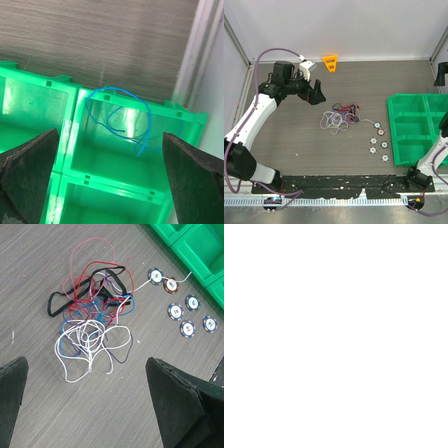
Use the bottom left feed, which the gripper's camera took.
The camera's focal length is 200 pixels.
Operator: Distance from the end of the fingers to the little round chips at (156, 276), please. (Unit: cm) Tell me briefly.
Robot: I estimate 36.0 centimetres.
